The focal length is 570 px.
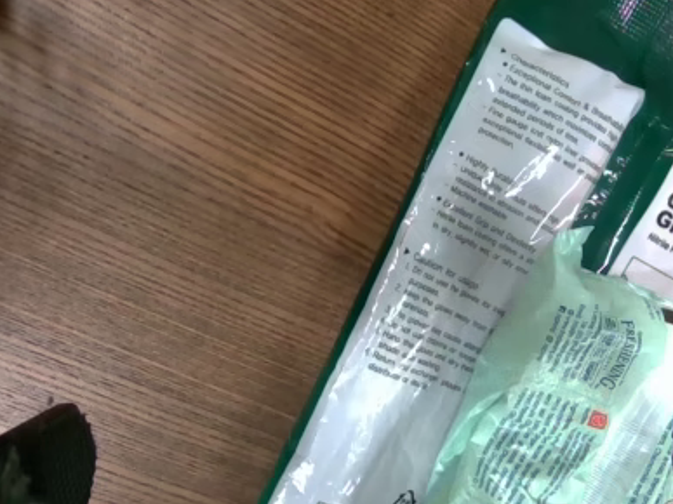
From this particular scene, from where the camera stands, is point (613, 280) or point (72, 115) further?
point (72, 115)

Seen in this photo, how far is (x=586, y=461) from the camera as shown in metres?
0.15

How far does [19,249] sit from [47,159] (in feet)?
0.09

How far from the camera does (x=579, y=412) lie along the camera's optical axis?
15.0 cm

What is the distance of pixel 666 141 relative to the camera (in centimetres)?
17.5

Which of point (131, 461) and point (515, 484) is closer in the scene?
point (515, 484)

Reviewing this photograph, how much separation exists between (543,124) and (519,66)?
0.02m

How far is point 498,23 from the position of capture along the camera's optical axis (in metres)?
0.17

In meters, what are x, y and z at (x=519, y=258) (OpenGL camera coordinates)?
(0.060, -0.002, -0.180)

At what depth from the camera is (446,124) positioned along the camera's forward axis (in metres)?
0.18

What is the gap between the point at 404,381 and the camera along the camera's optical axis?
18.6cm

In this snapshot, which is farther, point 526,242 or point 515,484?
point 526,242

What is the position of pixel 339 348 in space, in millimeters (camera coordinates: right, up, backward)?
(2, -31, -186)

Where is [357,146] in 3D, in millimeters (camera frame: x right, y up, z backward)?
(7, 34, -180)

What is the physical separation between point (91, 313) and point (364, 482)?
0.10 meters

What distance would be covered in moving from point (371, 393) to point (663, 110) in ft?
0.44

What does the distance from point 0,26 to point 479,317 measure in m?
0.17

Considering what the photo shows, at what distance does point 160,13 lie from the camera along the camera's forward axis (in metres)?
0.17

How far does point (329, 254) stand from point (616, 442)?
101 mm

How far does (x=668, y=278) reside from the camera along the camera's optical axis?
177 mm

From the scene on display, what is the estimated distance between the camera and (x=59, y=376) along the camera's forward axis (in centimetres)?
18.4
